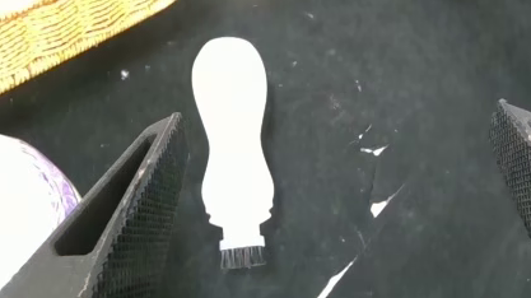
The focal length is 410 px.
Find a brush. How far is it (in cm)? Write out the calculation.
Pixel: (231, 150)
Edge pixels: (226, 37), (242, 268)
Size in the image = sqrt((242 - 226)^2 + (268 - 37)^2) = 232 px
Real size: about 14.9 cm
Depth = focal length * real size / size in the image = 410 * 14.9 / 232 = 26.3 cm
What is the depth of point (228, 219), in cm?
23.9
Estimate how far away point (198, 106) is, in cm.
26.8
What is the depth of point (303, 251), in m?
0.26
